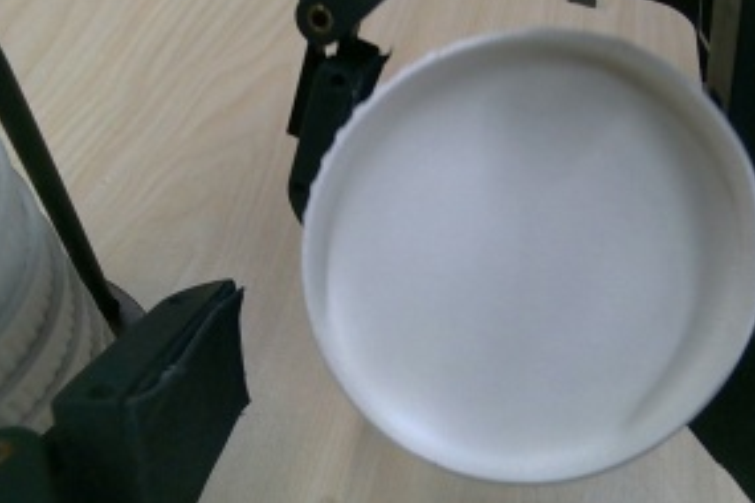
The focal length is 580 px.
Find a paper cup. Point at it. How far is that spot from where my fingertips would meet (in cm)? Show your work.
Where the fingertips would meet: pixel (452, 313), depth ≈ 11.4 cm
Paper cup: pixel (533, 250), depth ≈ 7.3 cm
Forward = object depth − fingertip depth = 7.3 − 11.4 = -4.1 cm
Right of the fingertips ≈ 0.7 cm
Down from the fingertips ≈ -1.1 cm
Total distance = √(forward² + right² + down²) = √((-4.1)² + 0.7² + (-1.1)²) = 4.3 cm
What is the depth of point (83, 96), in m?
0.263
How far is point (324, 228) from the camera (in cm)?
7.2
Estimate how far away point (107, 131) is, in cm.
25.5
